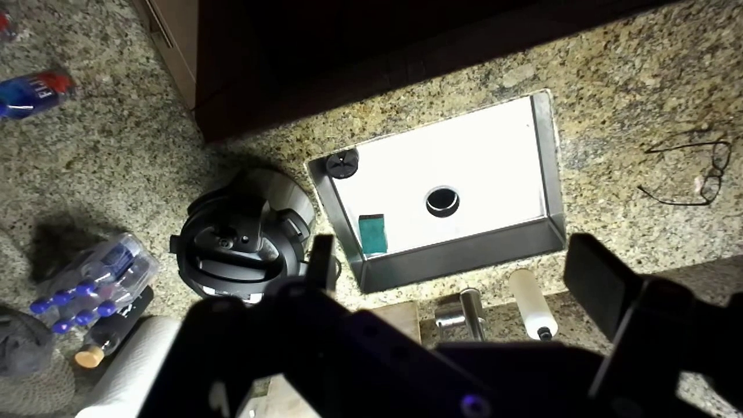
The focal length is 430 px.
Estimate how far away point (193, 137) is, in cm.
90.2
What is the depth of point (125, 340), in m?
1.105
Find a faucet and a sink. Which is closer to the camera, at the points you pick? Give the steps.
Faucet: at (471, 308), depth ≈ 80.6 cm
Sink: at (464, 256), depth ≈ 110.7 cm
Depths: 80.6 < 110.7
Closer: faucet
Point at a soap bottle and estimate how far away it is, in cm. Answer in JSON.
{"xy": [531, 302], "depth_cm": 94.1}
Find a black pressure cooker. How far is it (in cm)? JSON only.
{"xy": [243, 244], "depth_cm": 72.8}
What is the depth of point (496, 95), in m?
0.842
